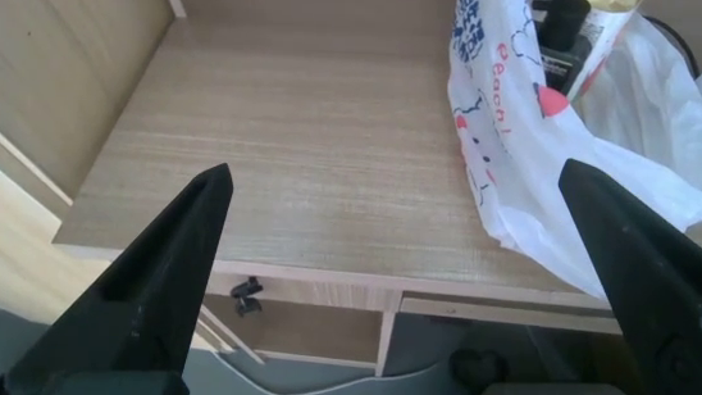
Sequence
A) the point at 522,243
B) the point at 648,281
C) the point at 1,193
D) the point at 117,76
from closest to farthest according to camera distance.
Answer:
the point at 648,281 → the point at 522,243 → the point at 1,193 → the point at 117,76

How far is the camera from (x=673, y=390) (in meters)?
0.08

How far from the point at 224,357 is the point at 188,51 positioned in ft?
2.30

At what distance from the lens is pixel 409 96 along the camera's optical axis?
0.44 m

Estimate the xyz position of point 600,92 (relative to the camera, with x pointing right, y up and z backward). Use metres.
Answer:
(0.244, 0.102, -0.415)

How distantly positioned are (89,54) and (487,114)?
370mm

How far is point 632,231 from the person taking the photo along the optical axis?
9.7 cm

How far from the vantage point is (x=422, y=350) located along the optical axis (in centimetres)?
93.4

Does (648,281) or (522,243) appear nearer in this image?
(648,281)

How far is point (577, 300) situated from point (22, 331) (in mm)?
1183

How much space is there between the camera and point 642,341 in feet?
0.30

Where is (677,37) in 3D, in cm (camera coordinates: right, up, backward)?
(38.0, 18.6, -49.1)

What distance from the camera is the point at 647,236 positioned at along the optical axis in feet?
0.32

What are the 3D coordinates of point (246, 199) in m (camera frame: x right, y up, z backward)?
(-0.092, -0.002, -0.370)

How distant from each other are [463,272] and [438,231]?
0.04 meters

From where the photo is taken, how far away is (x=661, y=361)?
87 mm

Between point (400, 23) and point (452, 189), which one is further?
point (400, 23)

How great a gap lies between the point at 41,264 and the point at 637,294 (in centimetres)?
63.5

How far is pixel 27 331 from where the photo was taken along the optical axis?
3.268ft

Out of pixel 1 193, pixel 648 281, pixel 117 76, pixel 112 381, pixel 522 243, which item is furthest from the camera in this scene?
pixel 117 76

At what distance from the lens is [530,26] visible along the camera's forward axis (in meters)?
0.31

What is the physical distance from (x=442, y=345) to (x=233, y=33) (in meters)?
0.76

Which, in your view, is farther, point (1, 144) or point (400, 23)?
point (400, 23)
